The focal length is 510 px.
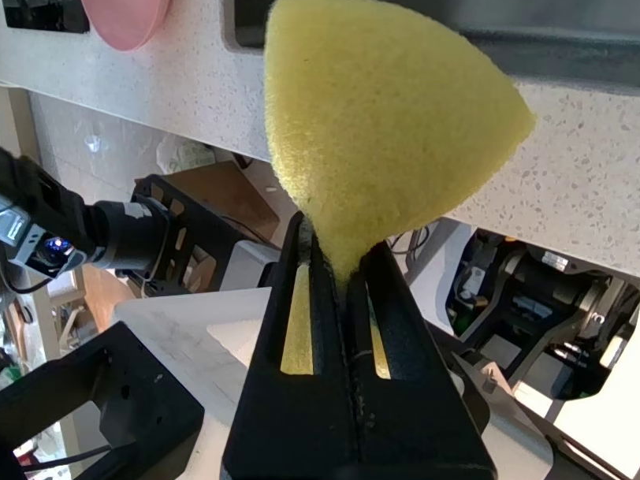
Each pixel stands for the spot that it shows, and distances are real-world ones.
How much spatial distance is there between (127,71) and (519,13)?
45.0 centimetres

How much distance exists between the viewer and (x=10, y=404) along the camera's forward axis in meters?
0.269

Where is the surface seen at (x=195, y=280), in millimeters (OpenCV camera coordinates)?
(-157, 49, 623)

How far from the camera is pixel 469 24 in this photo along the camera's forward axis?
533mm

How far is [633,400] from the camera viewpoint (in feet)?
3.058

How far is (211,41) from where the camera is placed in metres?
0.501

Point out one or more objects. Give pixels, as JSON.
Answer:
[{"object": "yellow sponge", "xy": [385, 109]}]

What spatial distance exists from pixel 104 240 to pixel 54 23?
375 mm

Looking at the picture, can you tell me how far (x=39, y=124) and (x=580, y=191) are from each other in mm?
3767

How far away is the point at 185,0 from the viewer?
0.511m

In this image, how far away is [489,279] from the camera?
3.594 feet

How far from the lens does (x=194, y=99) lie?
1.786 ft

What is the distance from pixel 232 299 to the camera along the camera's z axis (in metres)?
0.403

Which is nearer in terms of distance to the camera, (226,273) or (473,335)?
(226,273)

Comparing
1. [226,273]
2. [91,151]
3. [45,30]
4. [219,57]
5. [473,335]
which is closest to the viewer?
[219,57]

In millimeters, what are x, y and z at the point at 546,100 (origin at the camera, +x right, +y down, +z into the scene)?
(133, -83, 310)

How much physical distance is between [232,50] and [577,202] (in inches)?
13.18

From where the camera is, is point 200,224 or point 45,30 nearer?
point 200,224
